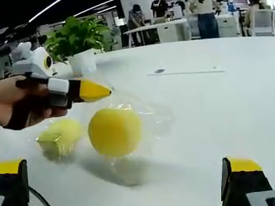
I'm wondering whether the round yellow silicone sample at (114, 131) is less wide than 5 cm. Nope.
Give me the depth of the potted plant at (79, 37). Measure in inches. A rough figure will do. 31 in.
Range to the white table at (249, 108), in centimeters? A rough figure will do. 28 cm.
